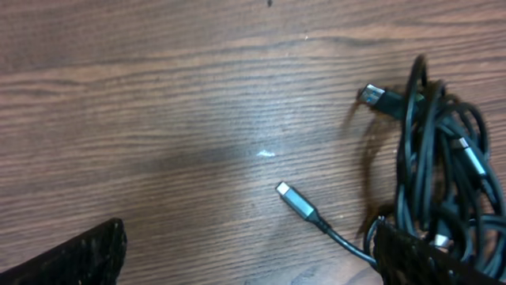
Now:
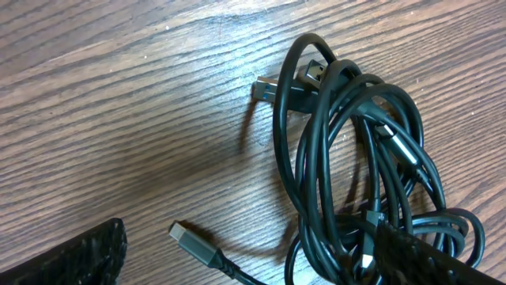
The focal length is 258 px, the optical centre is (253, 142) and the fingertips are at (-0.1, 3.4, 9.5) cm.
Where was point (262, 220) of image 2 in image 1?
[348, 197]
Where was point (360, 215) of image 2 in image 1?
[436, 205]
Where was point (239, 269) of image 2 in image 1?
[332, 229]
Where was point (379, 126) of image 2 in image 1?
[454, 139]
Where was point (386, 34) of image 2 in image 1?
[463, 75]
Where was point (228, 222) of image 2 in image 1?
[321, 192]
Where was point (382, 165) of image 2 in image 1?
[454, 171]
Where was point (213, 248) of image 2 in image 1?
[310, 207]
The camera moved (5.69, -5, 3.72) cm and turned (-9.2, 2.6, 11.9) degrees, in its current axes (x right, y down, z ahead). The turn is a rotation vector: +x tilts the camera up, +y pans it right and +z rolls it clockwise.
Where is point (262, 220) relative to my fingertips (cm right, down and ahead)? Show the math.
In image 1: (348, 197)
Lens distortion: small
Without the rotation = (348, 197) rotated by (9.2, -2.6, -11.9) degrees = (338, 136)
Parallax in y = 136 - 220 = -84 px
Pixels from centre = 136 - 142 = -6 px
Depth = (focal length · move down - pixels from centre · move ahead) / parallax = (258 · (-5) - (-6) · 3.72) / (-84) = (-1290 - (-22.32)) / (-84) = -1267.68 / (-84) = 15.1 cm
Right of the camera = (x - centre x) · depth / focal length = (262 - 253) · 15.1 / 258 = 0.5 cm
Down from the camera = (y - centre y) · depth / focal length = (220 - 142) · 15.1 / 258 = 4.6 cm
From the fingertips = (right, down, depth) - fingertips = (0.5, 4.6, 15.1) - (-0.1, 3.4, 9.5) = (0.6, 1.2, 5.6) cm
If I closed now, would that point be between the fingertips? no
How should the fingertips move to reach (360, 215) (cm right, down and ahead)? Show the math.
In image 1: (436, 205)
Lens distortion: small
Without the rotation = (436, 205) rotated by (9.2, -2.6, -11.9) degrees = (421, 126)
Parallax in y = 126 - 215 = -89 px
Pixels from centre = 126 - 142 = -16 px
Depth = (focal length · move down - pixels from centre · move ahead) / parallax = (258 · (-5) - (-16) · 3.72) / (-89) = (-1290 - (-59.52)) / (-89) = -1230.48 / (-89) = 13.8 cm
Right of the camera = (x - centre x) · depth / focal length = (360 - 253) · 13.8 / 258 = 5.7 cm
Down from the camera = (y - centre y) · depth / focal length = (215 - 142) · 13.8 / 258 = 3.9 cm
From the fingertips = (right, down, depth) - fingertips = (5.7, 3.9, 13.8) - (-0.1, 3.4, 9.5) = (5.8, 0.5, 4.3) cm
If I closed now, would that point be between the fingertips? no
